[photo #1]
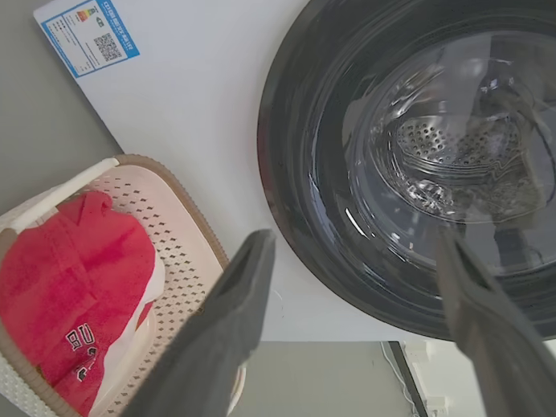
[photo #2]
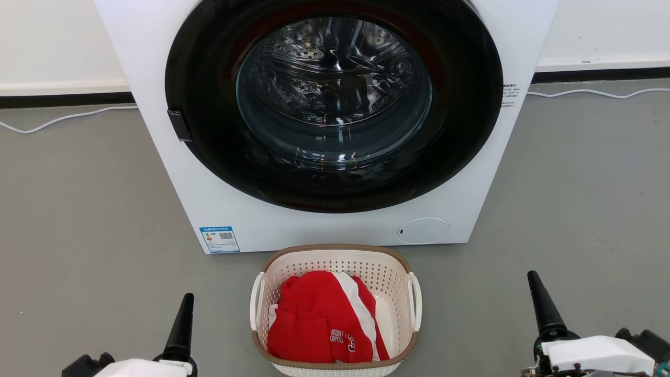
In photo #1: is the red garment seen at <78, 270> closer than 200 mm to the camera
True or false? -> false
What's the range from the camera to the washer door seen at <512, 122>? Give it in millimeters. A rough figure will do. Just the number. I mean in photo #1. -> 371
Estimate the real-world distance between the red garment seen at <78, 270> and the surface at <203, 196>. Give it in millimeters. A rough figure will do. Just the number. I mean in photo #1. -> 180
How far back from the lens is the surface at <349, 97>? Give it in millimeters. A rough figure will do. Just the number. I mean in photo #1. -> 381
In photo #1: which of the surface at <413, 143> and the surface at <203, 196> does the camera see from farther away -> surface at <203, 196>
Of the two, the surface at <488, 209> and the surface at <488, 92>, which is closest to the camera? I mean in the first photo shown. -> surface at <488, 92>
